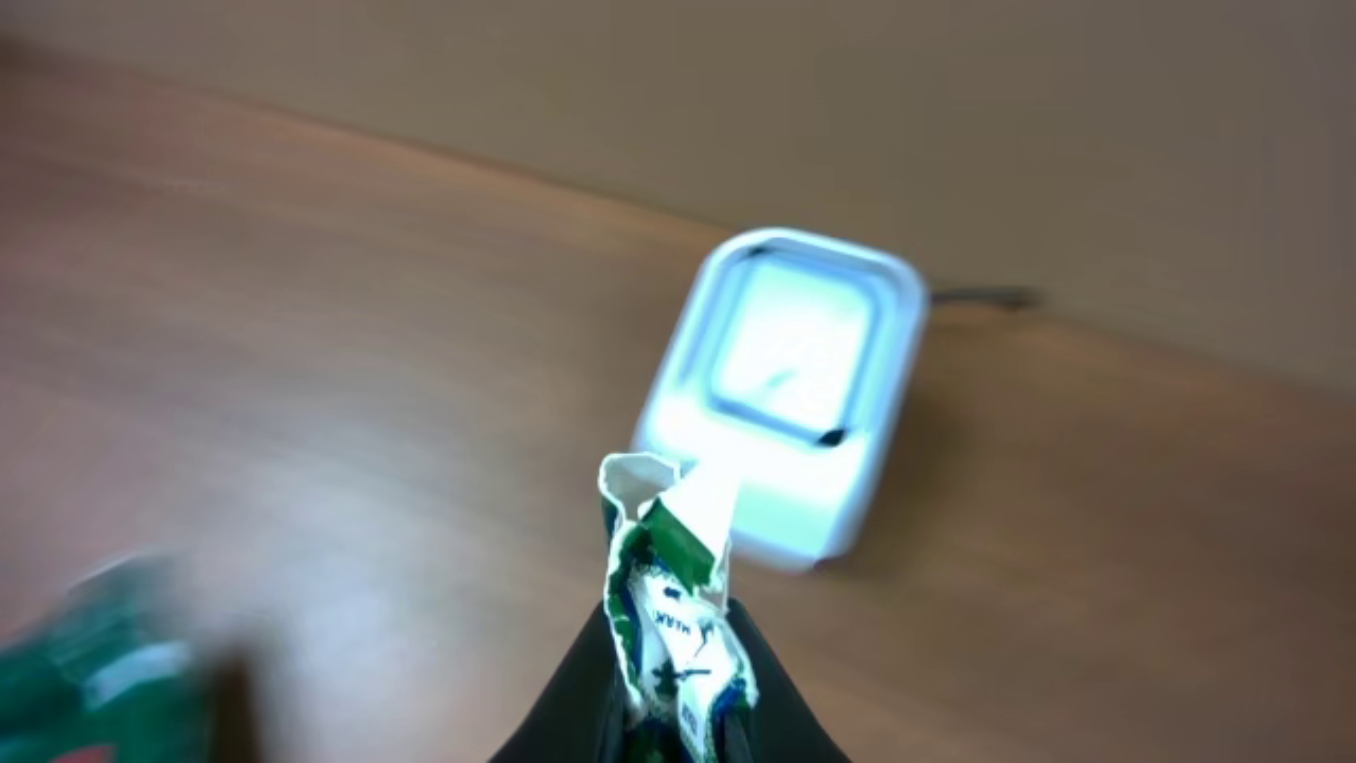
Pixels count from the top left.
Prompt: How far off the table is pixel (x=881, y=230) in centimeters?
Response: 3.2

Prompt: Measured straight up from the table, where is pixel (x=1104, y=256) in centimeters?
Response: 5.1

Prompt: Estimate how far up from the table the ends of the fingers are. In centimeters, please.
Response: 21.1

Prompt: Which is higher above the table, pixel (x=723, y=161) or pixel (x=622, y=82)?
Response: pixel (x=622, y=82)

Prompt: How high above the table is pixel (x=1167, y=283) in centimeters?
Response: 4.5

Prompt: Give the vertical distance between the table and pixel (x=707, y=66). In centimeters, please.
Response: 11.1

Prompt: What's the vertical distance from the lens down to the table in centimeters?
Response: 30.8

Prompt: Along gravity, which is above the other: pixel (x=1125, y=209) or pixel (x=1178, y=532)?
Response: pixel (x=1125, y=209)

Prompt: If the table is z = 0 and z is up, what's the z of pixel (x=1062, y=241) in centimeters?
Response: 5.5

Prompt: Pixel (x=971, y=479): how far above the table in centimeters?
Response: 0.0

